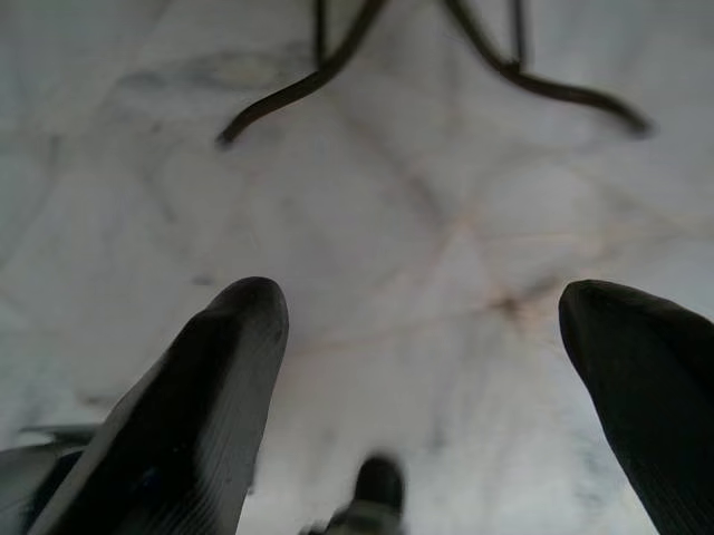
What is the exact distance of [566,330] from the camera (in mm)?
103

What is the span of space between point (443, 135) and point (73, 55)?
0.71 meters

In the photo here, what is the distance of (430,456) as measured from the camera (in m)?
0.62

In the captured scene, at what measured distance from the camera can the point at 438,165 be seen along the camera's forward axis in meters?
0.75

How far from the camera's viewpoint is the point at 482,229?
68.2 centimetres

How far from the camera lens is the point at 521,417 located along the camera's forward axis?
61.1 cm

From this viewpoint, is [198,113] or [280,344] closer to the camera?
[280,344]

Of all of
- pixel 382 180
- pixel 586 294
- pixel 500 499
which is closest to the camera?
pixel 586 294

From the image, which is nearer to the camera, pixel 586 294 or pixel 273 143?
pixel 586 294

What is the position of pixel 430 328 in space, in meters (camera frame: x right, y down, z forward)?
(0.108, 0.096, 0.651)

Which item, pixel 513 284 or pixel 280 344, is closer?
pixel 280 344

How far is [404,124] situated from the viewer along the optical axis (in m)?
0.79

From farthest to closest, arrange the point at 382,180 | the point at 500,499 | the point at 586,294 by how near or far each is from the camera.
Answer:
the point at 382,180
the point at 500,499
the point at 586,294

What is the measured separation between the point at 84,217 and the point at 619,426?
92.2cm

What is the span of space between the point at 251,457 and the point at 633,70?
37.23 inches

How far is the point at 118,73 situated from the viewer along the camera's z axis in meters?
0.83

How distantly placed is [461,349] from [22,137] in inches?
34.62

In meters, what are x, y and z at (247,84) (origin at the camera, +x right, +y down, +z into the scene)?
(-0.197, -0.323, 0.809)

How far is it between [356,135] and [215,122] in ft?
0.84

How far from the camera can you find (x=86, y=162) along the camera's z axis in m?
0.82

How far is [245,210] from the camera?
0.79 metres

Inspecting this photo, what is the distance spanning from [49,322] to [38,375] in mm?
93

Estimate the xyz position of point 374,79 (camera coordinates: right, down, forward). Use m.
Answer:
(0.033, -0.328, 0.802)
